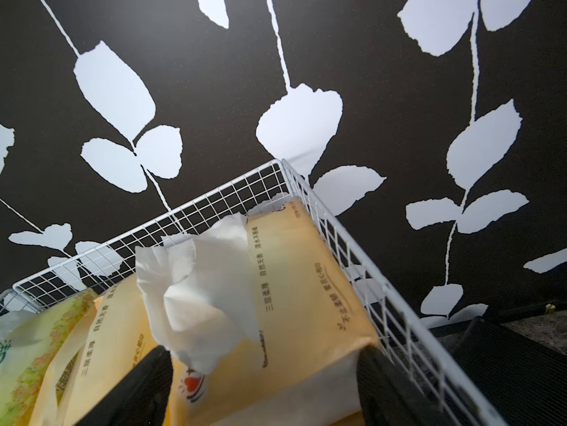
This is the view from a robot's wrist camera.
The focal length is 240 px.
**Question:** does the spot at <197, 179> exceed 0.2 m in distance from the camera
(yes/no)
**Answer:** yes

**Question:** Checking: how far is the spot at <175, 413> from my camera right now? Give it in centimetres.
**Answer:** It's 9.0 cm away.

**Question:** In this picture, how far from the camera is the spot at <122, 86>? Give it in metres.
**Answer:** The depth is 0.257 m.

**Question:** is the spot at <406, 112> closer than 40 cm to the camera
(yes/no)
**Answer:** yes

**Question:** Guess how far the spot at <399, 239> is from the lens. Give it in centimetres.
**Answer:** Depth: 40.4 cm.

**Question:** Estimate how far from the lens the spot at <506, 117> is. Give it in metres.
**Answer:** I'd say 0.310 m.

